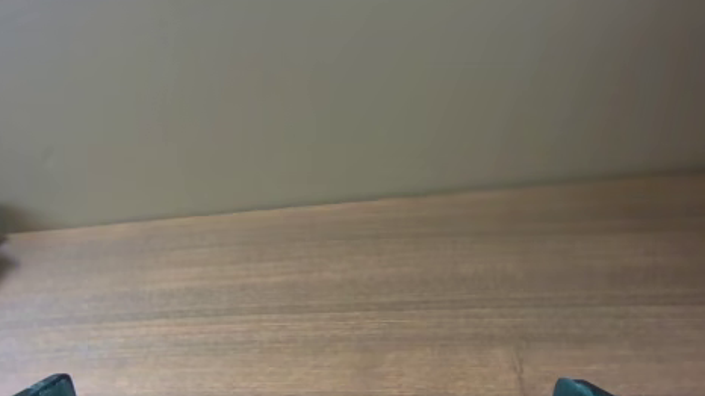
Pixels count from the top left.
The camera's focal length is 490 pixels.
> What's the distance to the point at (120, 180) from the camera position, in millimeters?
644 mm.
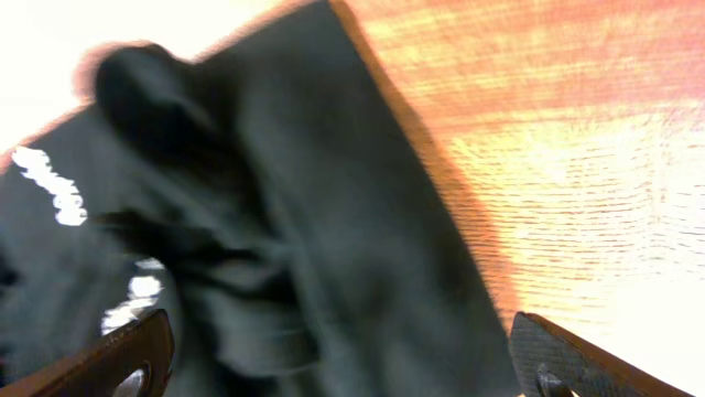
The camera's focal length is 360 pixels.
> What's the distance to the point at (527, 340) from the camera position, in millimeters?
88 mm.
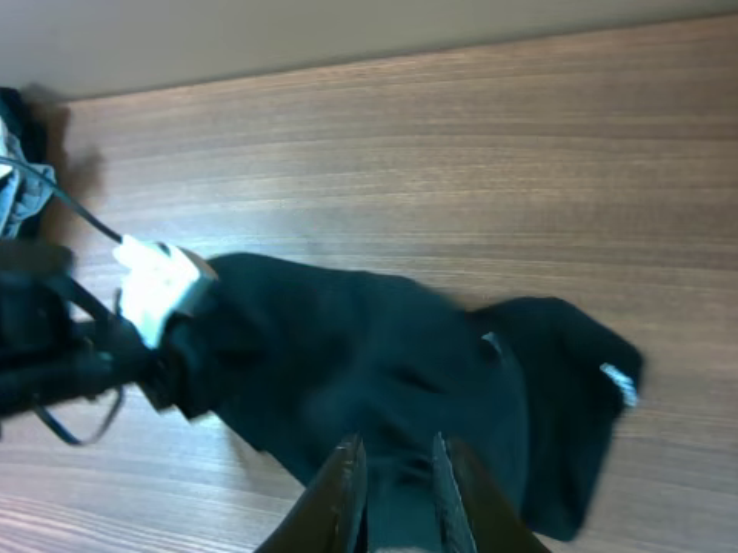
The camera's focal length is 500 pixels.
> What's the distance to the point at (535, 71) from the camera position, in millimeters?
487 mm.
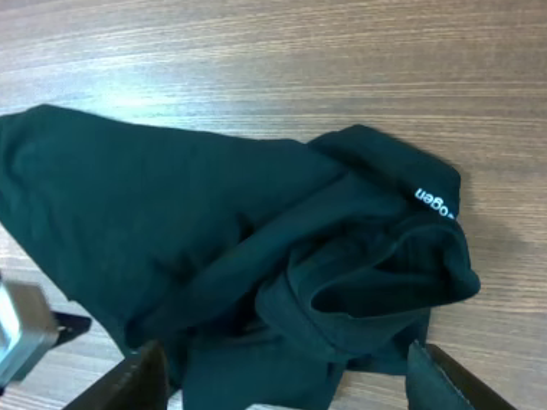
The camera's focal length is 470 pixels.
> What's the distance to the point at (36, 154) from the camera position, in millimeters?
478 mm.
